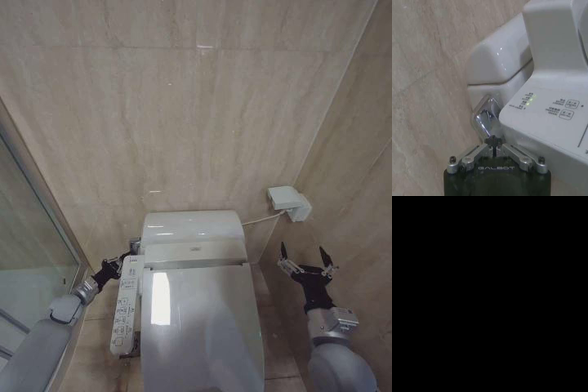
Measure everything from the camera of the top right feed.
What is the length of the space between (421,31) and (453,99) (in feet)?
0.49

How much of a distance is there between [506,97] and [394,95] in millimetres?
252

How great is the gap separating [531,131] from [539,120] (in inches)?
0.58

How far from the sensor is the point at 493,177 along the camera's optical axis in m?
0.11

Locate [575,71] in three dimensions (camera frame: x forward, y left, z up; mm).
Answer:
(178, -114, 26)

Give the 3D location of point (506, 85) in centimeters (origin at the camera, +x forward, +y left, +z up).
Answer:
(25.0, -3.1, 1.7)

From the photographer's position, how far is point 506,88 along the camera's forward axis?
25.0 centimetres

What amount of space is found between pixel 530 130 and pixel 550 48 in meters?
0.10

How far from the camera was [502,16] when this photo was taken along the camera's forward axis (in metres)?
0.46

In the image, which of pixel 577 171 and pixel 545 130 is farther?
pixel 545 130

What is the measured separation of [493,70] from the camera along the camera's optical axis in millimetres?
259

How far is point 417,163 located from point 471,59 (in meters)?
0.23

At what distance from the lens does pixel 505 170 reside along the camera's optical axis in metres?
0.12

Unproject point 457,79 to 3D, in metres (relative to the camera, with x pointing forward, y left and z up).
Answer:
(0.377, 0.094, 0.039)

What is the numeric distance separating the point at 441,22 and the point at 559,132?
345 mm

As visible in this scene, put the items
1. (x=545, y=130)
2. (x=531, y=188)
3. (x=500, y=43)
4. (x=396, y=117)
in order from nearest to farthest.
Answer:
(x=531, y=188) < (x=545, y=130) < (x=500, y=43) < (x=396, y=117)

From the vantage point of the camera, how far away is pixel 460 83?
381mm

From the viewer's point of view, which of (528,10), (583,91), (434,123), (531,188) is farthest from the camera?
(434,123)

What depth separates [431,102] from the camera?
33.6cm

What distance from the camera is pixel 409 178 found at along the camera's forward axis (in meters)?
0.31

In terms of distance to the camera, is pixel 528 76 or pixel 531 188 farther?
pixel 528 76

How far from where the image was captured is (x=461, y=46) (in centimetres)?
38.3

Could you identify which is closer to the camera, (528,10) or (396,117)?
(528,10)
